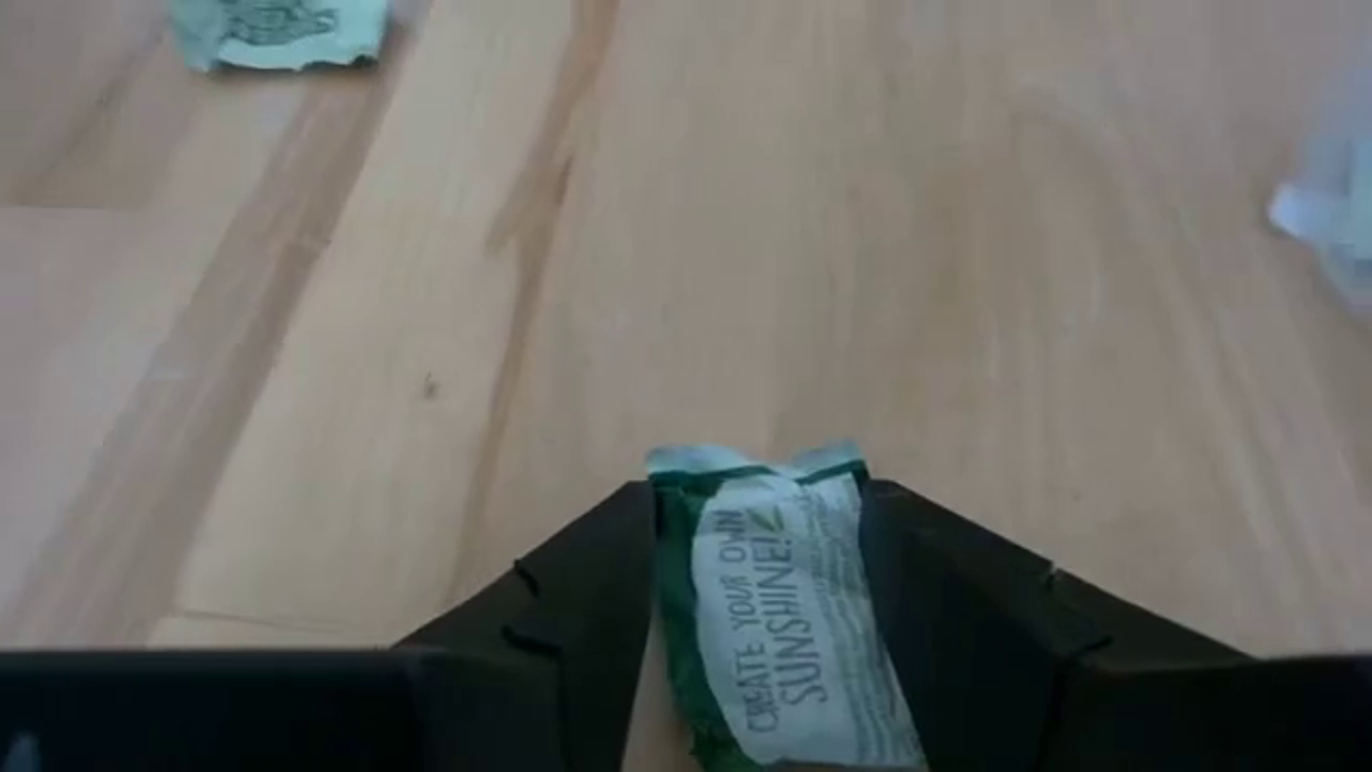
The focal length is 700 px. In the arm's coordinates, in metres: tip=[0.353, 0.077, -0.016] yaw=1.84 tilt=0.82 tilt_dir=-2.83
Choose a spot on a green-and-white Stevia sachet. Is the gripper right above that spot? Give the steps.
Green-and-white Stevia sachet: pixel (777, 612)
Spot straight below the gripper: (759, 508)
Error right in the image ≈ 0.002 m
Error up in the image ≈ -0.017 m
Image right, in the arm's axes = (cos(yaw), sin(yaw)) = (cos(1.84), sin(1.84)) = (-0.266, 0.964)
Image up, in the arm's axes = (-sin(yaw), cos(yaw)) = (-0.964, -0.266)
Move = error right × image right + error up × image up = 0.002 × (-0.266, 0.964) + (-0.017) × (-0.964, -0.266) = (0.016, 0.006) m
New position = tip + move = (0.353, 0.077) + (0.016, 0.006) = (0.369, 0.083) m
Length of the move = √(0.016² + 0.006²) = 0.017 m
Lined up (within 0.02 m)? 0.017 < 0.02, so yes
